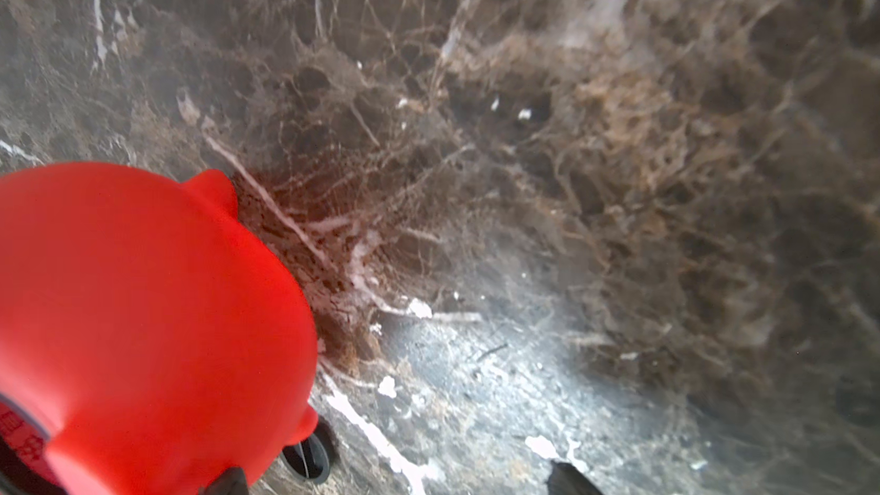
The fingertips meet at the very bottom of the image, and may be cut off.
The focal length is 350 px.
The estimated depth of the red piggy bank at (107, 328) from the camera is 9 cm.
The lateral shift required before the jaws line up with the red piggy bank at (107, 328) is 7 cm to the left.
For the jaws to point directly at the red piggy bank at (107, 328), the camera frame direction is up.
